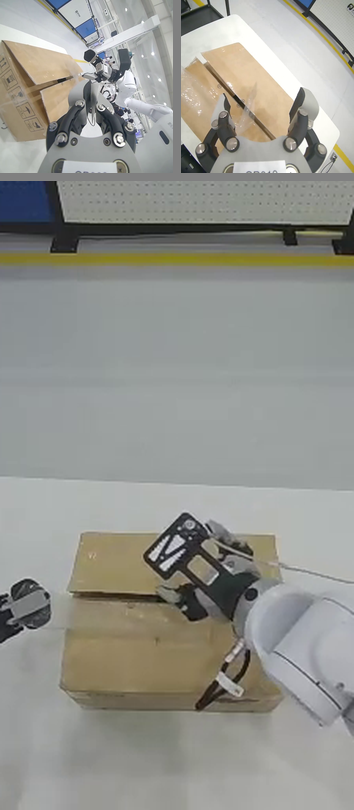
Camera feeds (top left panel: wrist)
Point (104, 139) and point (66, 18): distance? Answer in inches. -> Roughly 144.6in.
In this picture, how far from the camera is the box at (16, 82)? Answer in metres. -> Roughly 0.163m.
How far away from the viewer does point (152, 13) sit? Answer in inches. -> Roughly 114.6in.
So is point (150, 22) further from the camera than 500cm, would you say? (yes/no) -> No.
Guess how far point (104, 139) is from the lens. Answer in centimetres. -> Roughly 6.0cm.
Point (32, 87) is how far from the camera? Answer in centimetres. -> Roughly 17.7cm.
